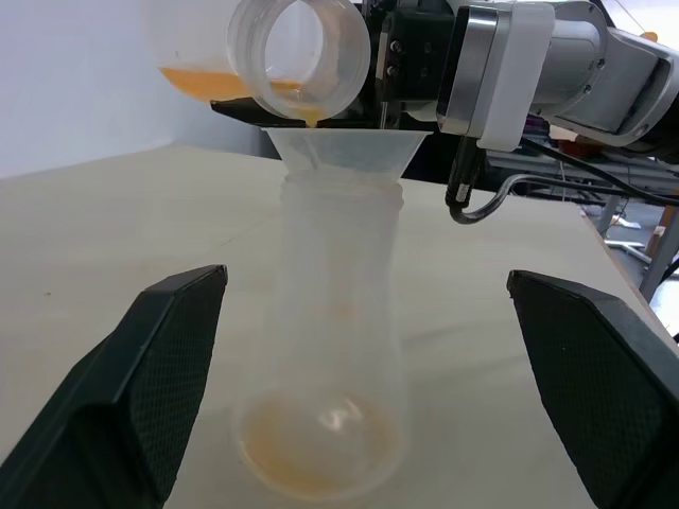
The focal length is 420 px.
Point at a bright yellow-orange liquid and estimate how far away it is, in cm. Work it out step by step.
Location: (277, 455)
Endpoints: (242, 448), (397, 446)
Size in the image = √((397 − 242)² + (448 − 446)²) = 155 px
Physical size ≈ 7.7 cm
Distance = focal length × physical size / size in the image = 420 × 7.7 / 155 = 20.9 cm
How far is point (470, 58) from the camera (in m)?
0.146
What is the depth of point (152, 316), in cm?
6.7
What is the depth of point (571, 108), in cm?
20.8
